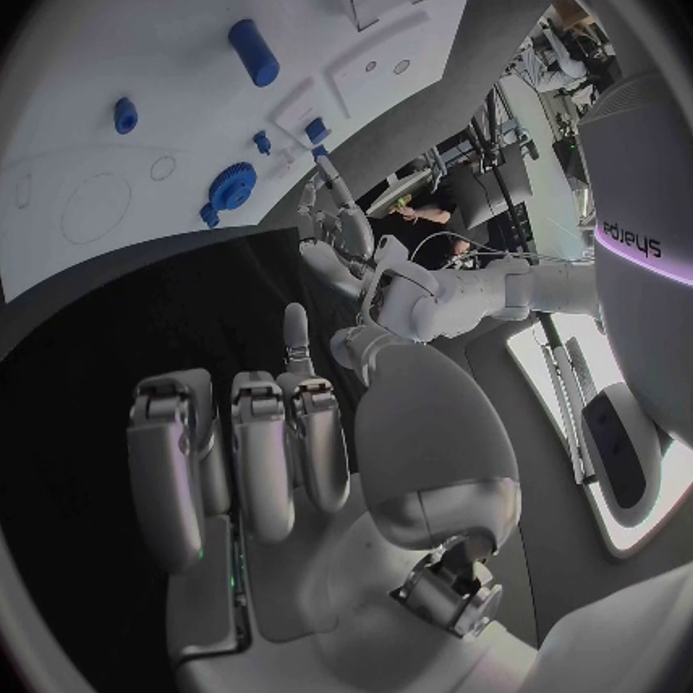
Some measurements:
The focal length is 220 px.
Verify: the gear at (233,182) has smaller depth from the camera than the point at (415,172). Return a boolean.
true
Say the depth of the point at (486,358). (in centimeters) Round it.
228 cm
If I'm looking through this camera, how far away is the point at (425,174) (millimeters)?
1465 mm
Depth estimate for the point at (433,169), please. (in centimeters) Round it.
129 cm
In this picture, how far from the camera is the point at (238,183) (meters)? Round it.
0.20 m
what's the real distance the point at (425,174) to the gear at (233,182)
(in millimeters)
1759 mm
